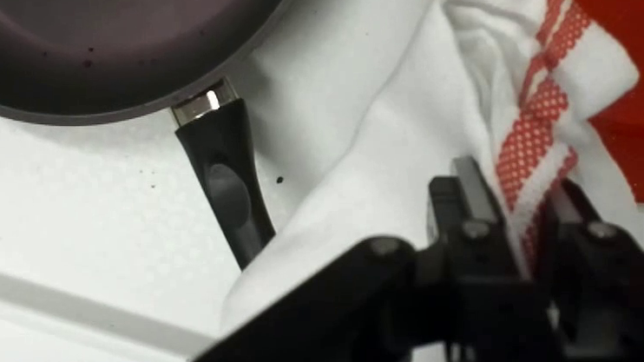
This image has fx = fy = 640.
[INFO] point 358,78 to the white towel at pixel 397,143 straight line (metres): 0.21
[INFO] straight-line distance point 269,227 to point 31,126 (metres): 0.19
[INFO] the white towel at pixel 397,143 camera range (metres): 0.18
[INFO] deeper object, point 269,227 vs point 31,126: point 31,126
[INFO] closest between point 358,78 and point 459,248: point 459,248
[INFO] deeper of point 302,354 and point 292,95: point 292,95
[INFO] point 86,359 distance to camera (metres): 0.46
